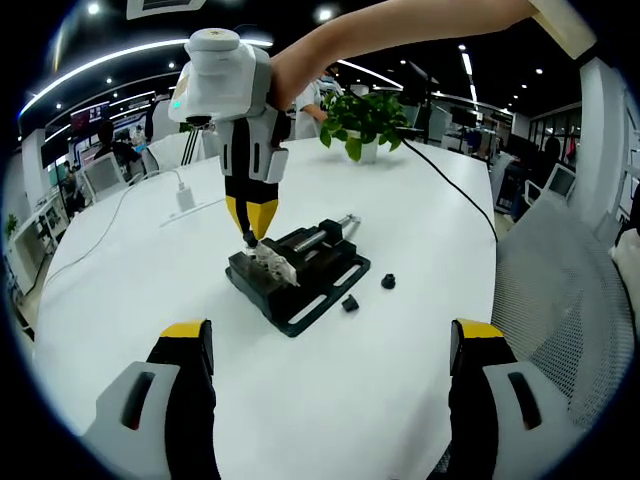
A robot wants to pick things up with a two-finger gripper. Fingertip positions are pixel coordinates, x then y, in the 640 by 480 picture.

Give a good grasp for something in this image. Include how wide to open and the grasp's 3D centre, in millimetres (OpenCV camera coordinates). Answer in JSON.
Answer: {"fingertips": [[336, 307], [362, 304]], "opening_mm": 30, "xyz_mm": [25, 80, 226]}

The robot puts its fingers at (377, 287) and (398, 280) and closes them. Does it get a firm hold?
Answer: Yes

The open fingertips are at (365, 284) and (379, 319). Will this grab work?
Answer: No

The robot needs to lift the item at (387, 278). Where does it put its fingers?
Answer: [[374, 286], [401, 280]]

